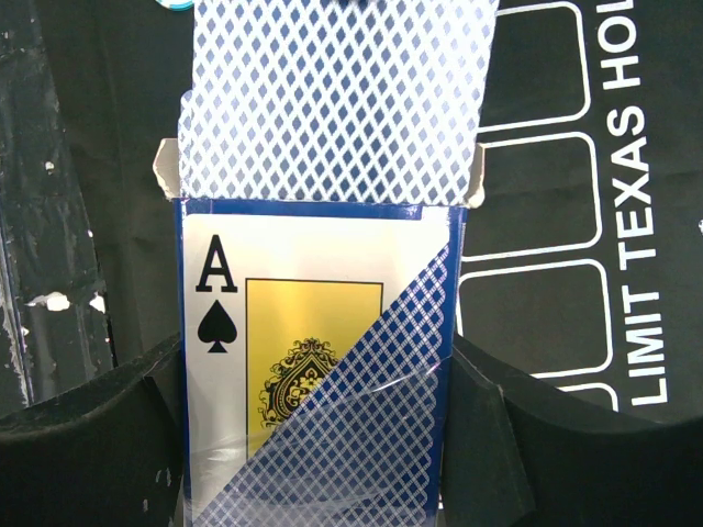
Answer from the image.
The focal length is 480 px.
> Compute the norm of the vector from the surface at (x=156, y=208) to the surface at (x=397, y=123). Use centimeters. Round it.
about 24 centimetres
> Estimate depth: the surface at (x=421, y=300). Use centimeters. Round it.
about 11 centimetres
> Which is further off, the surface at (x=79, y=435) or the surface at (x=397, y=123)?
the surface at (x=397, y=123)
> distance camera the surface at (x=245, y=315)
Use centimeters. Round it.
about 11 centimetres
